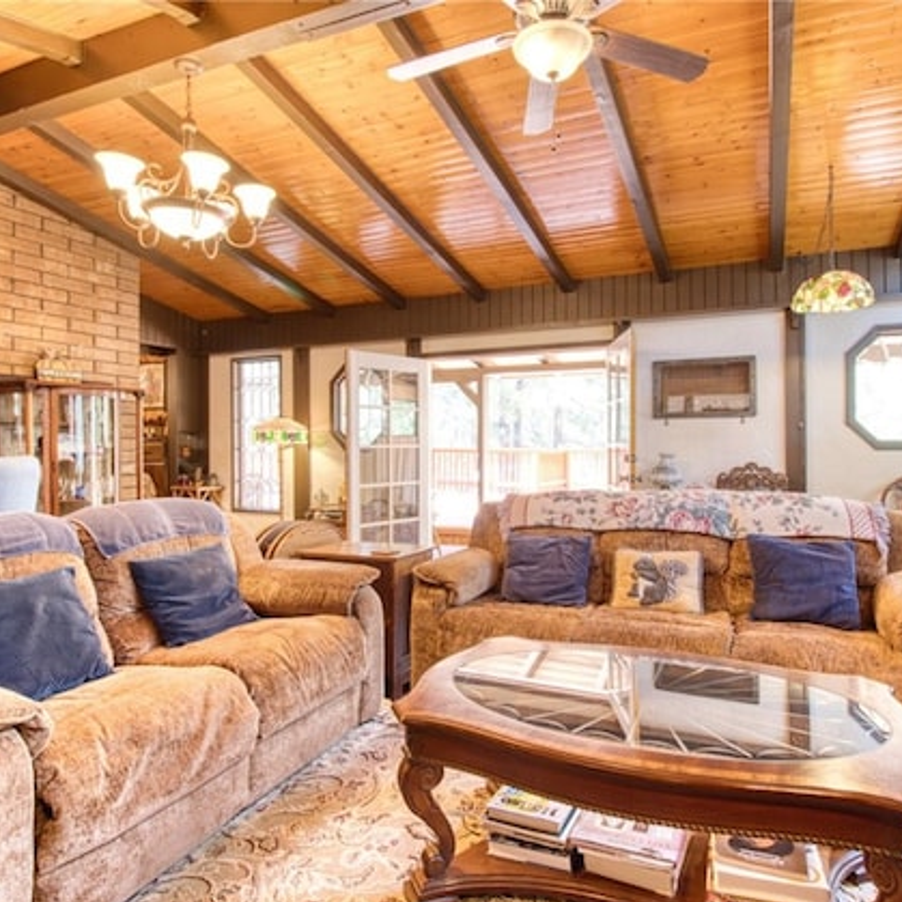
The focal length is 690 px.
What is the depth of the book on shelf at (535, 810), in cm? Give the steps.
Opposite edges: (488, 801), (571, 820)
Actual span ≈ 22.6 cm
Span in the image = √((571 - 488)² + (820 - 801)²) = 85 px
Depth = focal length · actual span / span in the image = 690 · 22.6 / 85 = 183.5 cm
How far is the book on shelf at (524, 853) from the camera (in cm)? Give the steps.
Opposite edges: (486, 843), (573, 864)
Actual span ≈ 23.1 cm
Span in the image = √((573 - 486)² + (864 - 843)²) = 89 px
Depth = focal length · actual span / span in the image = 690 · 23.1 / 89 = 179.1 cm
